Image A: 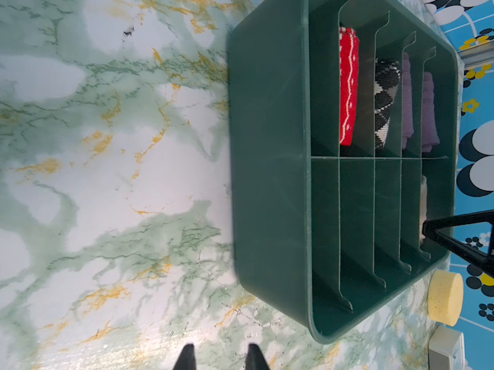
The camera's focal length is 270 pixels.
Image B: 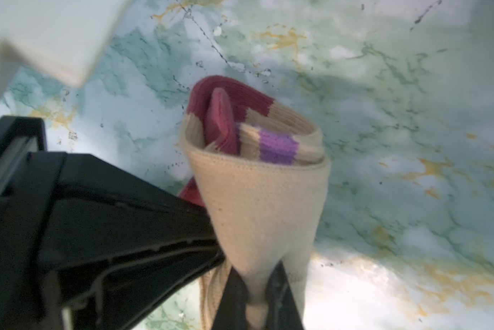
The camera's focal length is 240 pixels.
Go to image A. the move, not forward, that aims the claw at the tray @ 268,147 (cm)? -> Right: 3.6 cm; up: 3.6 cm
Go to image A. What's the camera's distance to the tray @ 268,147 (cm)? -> 18.6 cm
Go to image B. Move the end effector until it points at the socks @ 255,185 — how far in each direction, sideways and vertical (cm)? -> Right: 0.2 cm; up: 4.0 cm
